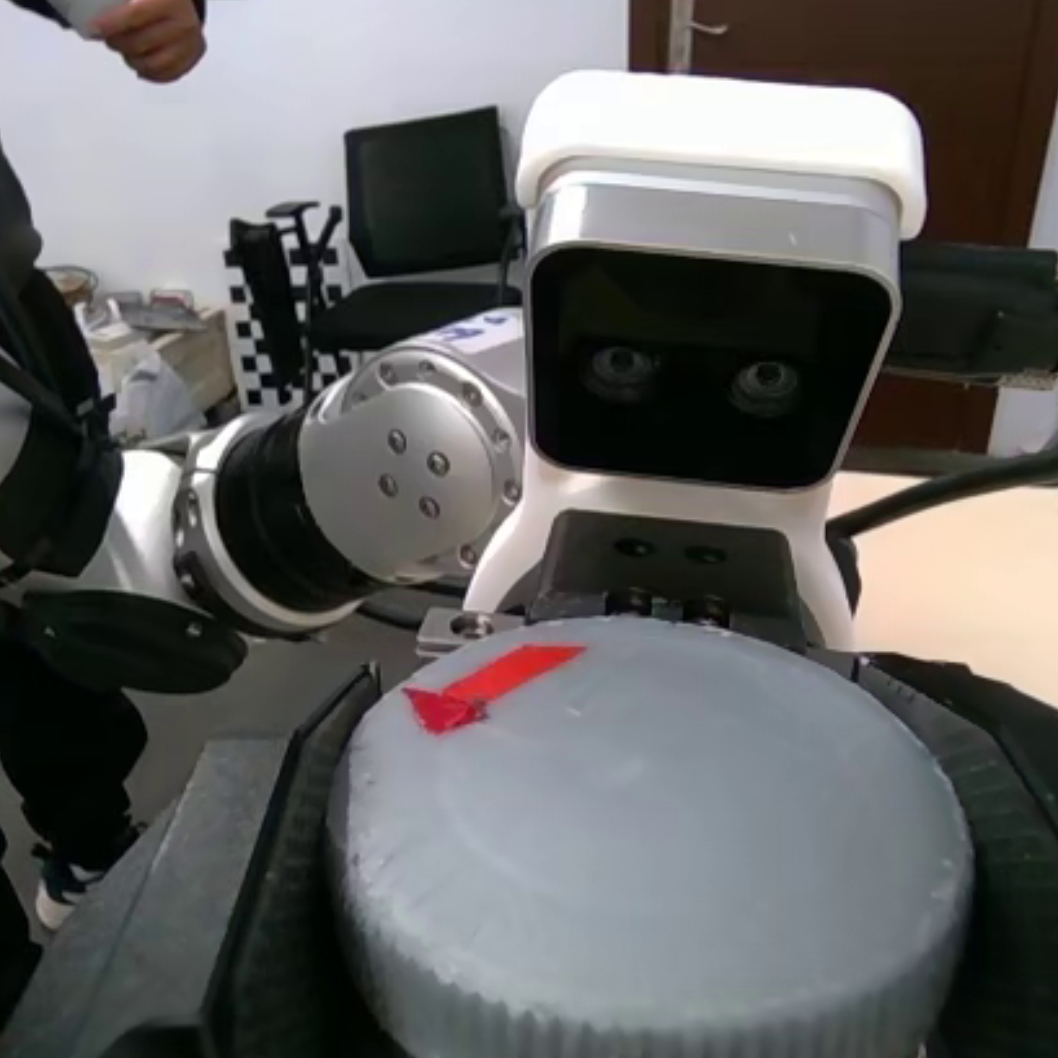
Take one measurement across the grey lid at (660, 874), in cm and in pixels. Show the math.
Actual size ~ 4.3 cm
Opposite edges: (334, 874), (971, 874)
Size in the image = 971 - 334 = 637 px
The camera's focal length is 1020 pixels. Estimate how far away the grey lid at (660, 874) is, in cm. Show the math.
Depth = focal length * actual size / size in the image = 1020 * 4.3 / 637 = 6.9 cm
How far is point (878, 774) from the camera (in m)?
0.074
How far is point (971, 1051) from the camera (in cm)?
7.4
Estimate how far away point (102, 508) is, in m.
0.294
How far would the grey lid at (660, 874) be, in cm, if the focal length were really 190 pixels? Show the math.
Depth = focal length * actual size / size in the image = 190 * 4.3 / 637 = 1.3 cm
